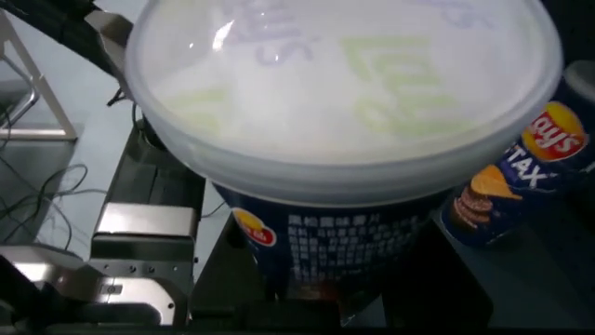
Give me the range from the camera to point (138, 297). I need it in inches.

around 15.3 inches

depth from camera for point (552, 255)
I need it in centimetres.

around 35.8 centimetres

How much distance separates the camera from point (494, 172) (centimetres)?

around 29.1 centimetres

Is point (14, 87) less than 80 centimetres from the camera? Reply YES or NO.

NO

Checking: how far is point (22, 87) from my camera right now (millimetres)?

around 1660 millimetres

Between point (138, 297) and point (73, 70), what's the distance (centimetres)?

around 198.5 centimetres

